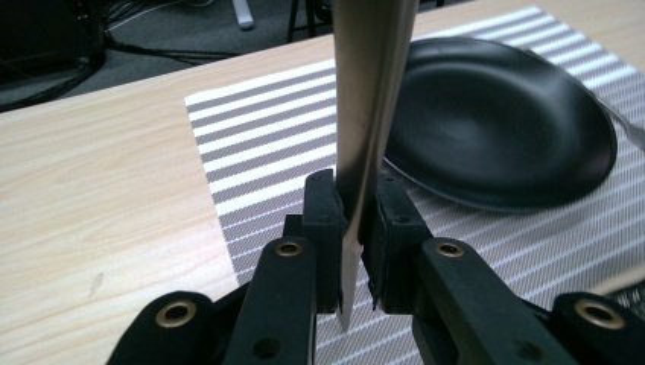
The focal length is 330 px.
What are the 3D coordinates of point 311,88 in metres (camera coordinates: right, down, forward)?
(-0.012, -0.097, 0.340)

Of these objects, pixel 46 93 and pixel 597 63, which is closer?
pixel 597 63

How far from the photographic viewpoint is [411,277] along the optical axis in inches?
3.20

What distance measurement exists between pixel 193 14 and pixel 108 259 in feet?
5.727

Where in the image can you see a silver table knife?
[371, 92]

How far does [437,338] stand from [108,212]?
10.69 inches

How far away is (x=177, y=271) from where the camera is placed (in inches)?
9.11

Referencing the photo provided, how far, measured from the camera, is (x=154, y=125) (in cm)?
31.4

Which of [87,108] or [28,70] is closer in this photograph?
[87,108]

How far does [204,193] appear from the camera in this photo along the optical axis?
26.8cm

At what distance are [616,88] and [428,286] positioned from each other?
397 mm

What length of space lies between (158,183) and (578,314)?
285mm

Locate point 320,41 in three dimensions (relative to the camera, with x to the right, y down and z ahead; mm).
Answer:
(-3, -167, 389)

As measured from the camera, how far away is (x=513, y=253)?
0.766 feet

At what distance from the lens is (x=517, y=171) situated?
0.871 ft

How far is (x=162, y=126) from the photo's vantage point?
313 mm

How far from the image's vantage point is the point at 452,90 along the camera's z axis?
0.320 m

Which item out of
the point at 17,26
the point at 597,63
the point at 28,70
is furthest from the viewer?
the point at 28,70
